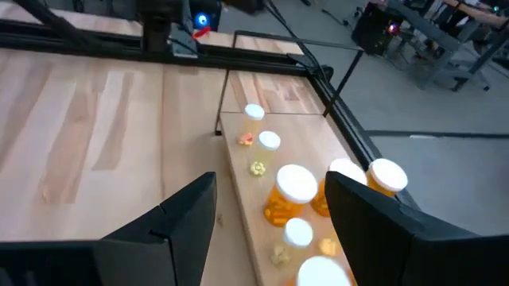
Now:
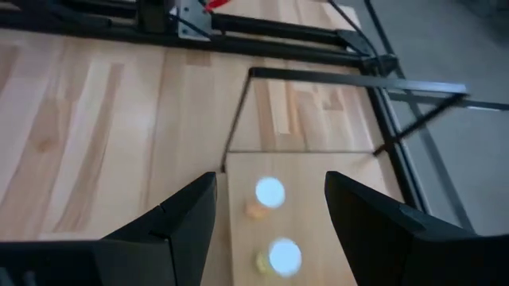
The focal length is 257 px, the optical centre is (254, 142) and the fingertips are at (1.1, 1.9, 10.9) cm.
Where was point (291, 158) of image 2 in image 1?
[265, 116]
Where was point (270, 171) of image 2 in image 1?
[251, 122]
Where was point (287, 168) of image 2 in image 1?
[263, 121]
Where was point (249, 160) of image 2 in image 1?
[235, 117]
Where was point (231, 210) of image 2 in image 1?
[228, 144]
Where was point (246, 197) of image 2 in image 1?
[237, 135]
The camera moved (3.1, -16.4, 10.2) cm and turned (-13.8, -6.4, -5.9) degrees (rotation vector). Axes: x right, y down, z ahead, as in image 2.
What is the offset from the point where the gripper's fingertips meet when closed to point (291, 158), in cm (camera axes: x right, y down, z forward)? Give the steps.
Match in image 1: (265, 116)
Lens distortion: small
Corrected for the turn = (265, 116) rotated by (13.8, 6.4, 5.9) degrees = (302, 53)
Disparity in y = 53 - 158 = -105 px
Pixels from centre = 53 - 142 = -89 px
Depth = (focal length * move down - pixels from centre * move ahead) / disparity = (257 * (-16.4) - (-89) * 10.2) / (-105) = (-4214.8 - (-907.8)) / (-105) = -3307 / (-105) = 31.5 cm
Right of the camera = (x - centre x) * depth / focal length = (291 - 254) * 31.5 / 257 = 4.5 cm
Down from the camera = (y - centre y) * depth / focal length = (158 - 142) * 31.5 / 257 = 2.0 cm
From the fingertips = (right, down, depth) - fingertips = (4.5, 2.0, 31.5) - (1.1, 1.9, 10.9) = (3.4, 0.1, 20.6) cm
Is that point where the fingertips would close? no
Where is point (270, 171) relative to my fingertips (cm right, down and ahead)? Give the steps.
Match in image 1: (251, 122)
Lens distortion: small
Corrected for the turn = (251, 122) rotated by (13.8, 6.4, 5.9) degrees = (286, 58)
Disparity in y = 58 - 171 = -113 px
Pixels from centre = 58 - 142 = -84 px
Depth = (focal length * move down - pixels from centre * move ahead) / disparity = (257 * (-16.4) - (-84) * 10.2) / (-113) = (-4214.8 - (-856.8)) / (-113) = -3358 / (-113) = 29.7 cm
Right of the camera = (x - centre x) * depth / focal length = (270 - 254) * 29.7 / 257 = 1.8 cm
Down from the camera = (y - centre y) * depth / focal length = (171 - 142) * 29.7 / 257 = 3.4 cm
From the fingertips = (right, down, depth) - fingertips = (1.8, 3.4, 29.7) - (1.1, 1.9, 10.9) = (0.7, 1.5, 18.8) cm
Is that point where the fingertips would close? no
